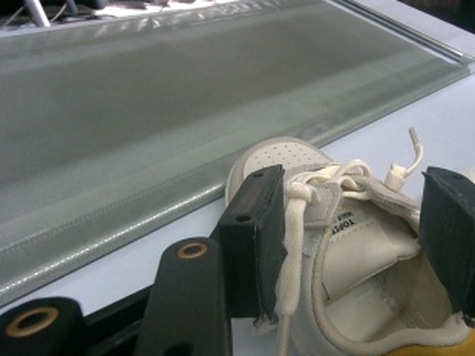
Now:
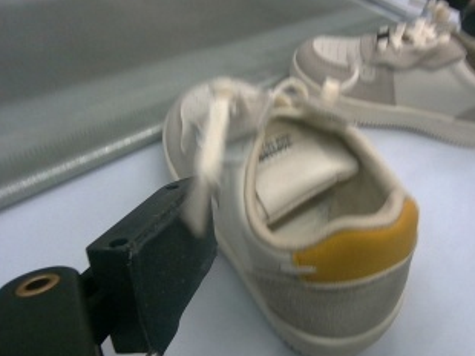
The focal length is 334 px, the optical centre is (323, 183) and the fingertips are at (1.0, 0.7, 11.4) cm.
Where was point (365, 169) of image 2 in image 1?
[426, 253]
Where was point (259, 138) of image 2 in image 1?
[328, 229]
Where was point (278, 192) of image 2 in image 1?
[340, 272]
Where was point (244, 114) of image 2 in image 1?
[316, 206]
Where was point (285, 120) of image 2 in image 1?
[349, 199]
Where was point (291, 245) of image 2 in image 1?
[359, 351]
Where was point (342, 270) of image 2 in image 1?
out of view
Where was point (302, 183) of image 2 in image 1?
[364, 265]
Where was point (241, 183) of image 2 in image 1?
[310, 276]
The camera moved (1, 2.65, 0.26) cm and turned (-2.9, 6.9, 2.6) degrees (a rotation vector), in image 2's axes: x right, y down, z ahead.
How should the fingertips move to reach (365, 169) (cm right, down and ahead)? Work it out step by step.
Match in image 1: (426, 253)
Lens distortion: small
Without the rotation = (426, 253) rotated by (2.9, -6.9, -2.6) degrees = (385, 230)
Parallax in y = 230 - 169 = 61 px
Pixels from centre = 230 - 183 = 47 px
Depth = (focal length * move down - pixels from centre * move ahead) / parallax = (334 * 2.65 - 47 * 0.26) / 61 = (885.1 - 12.22) / 61 = 872.88 / 61 = 14.3 cm
Right of the camera = (x - centre x) * depth / focal length = (365 - 323) * 14.3 / 334 = 1.8 cm
Down from the camera = (y - centre y) * depth / focal length = (169 - 183) * 14.3 / 334 = -0.6 cm
From the fingertips = (right, down, depth) - fingertips = (1.8, -0.6, 14.3) - (1.0, 0.7, 11.4) = (0.8, -1.3, 2.9) cm
Is that point where the fingertips would close? no
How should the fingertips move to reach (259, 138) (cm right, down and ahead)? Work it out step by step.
Match in image 1: (328, 229)
Lens distortion: small
Without the rotation = (328, 229) rotated by (2.9, -6.9, -2.6) degrees = (289, 213)
Parallax in y = 213 - 138 = 75 px
Pixels from centre = 213 - 183 = 30 px
Depth = (focal length * move down - pixels from centre * move ahead) / parallax = (334 * 2.65 - 30 * 0.26) / 75 = (885.1 - 7.8) / 75 = 877.3 / 75 = 11.7 cm
Right of the camera = (x - centre x) * depth / focal length = (259 - 323) * 11.7 / 334 = -2.2 cm
Down from the camera = (y - centre y) * depth / focal length = (138 - 183) * 11.7 / 334 = -1.6 cm
From the fingertips = (right, down, depth) - fingertips = (-2.2, -1.6, 11.7) - (1.0, 0.7, 11.4) = (-3.2, -2.3, 0.3) cm
Is that point where the fingertips would close? no
